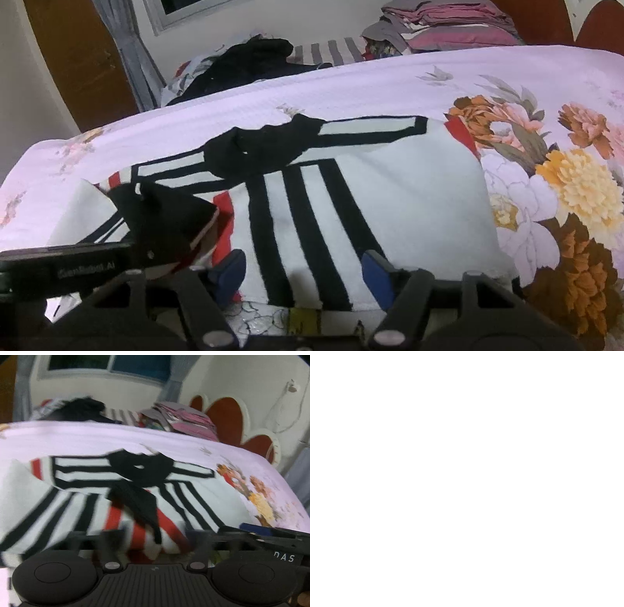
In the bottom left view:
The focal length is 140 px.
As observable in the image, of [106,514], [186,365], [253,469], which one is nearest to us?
[106,514]

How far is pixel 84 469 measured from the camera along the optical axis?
0.810ft

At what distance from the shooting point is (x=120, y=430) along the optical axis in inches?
16.04

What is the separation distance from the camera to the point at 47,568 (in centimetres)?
4.6

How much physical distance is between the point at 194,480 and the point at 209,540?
253 mm

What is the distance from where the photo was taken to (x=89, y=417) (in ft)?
3.004

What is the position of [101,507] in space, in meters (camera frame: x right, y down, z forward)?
(-0.075, 0.026, 0.190)

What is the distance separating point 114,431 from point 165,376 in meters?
1.659

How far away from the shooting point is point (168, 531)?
18.7 centimetres

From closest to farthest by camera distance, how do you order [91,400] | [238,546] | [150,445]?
[238,546]
[150,445]
[91,400]

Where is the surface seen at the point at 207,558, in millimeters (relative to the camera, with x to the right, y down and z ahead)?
(27, 37, 66)

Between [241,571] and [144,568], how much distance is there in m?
0.046

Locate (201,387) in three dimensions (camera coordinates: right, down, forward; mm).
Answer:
(630, -1346, 1524)

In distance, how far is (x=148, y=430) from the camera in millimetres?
461

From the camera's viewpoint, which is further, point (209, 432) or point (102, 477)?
point (209, 432)

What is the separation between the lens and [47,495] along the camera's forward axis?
175mm

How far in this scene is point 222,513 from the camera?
271mm

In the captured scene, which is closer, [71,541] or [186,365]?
[71,541]

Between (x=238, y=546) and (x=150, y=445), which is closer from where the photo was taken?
(x=238, y=546)

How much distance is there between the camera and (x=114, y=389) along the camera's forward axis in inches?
53.80

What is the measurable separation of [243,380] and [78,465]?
64.17 inches

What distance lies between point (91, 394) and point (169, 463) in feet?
5.301

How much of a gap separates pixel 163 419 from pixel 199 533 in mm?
1068
